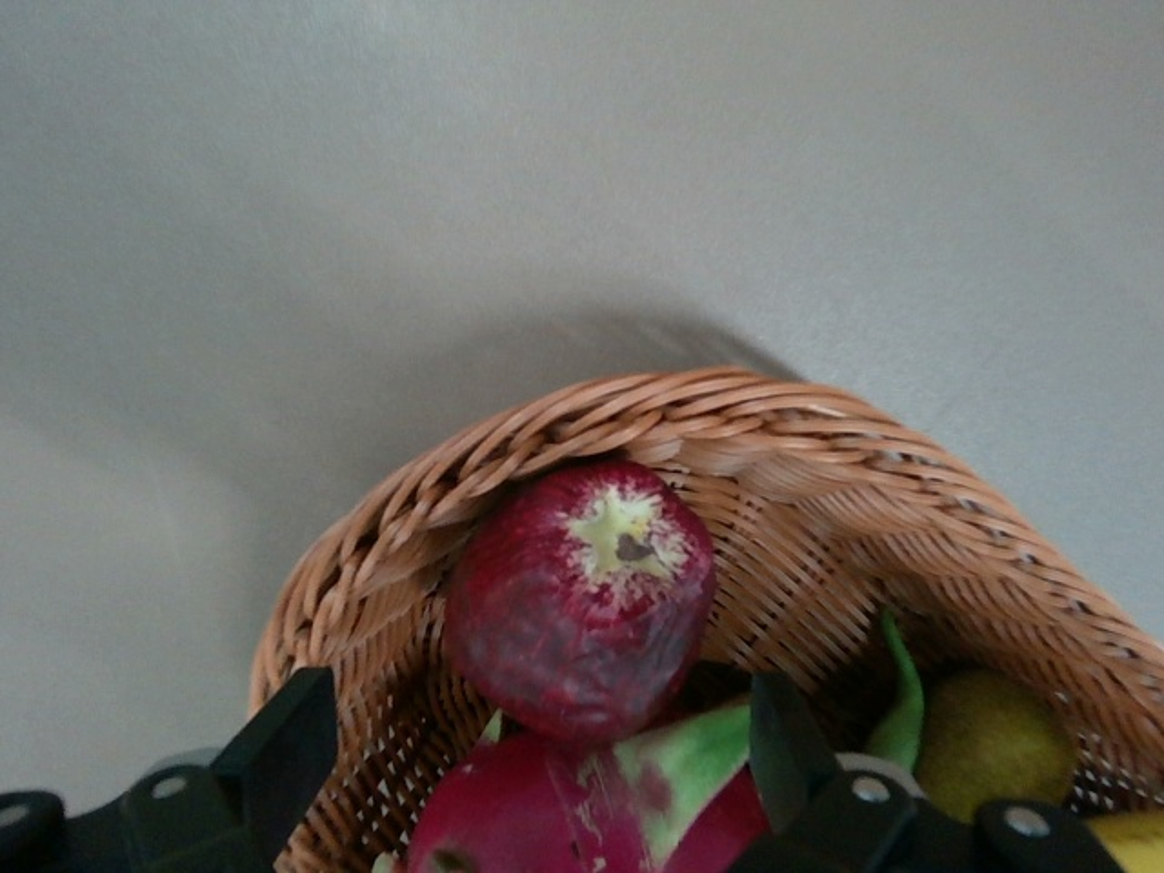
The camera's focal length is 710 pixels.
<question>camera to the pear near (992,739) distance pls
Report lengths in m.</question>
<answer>~0.215m</answer>
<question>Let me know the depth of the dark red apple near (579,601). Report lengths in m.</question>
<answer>~0.161m</answer>
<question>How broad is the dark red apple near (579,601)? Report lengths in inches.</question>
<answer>~2.5in</answer>
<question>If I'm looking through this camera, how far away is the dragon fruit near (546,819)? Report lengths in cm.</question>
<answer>~18.1cm</answer>
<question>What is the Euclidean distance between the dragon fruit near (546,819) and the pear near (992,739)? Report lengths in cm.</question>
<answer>~13.9cm</answer>
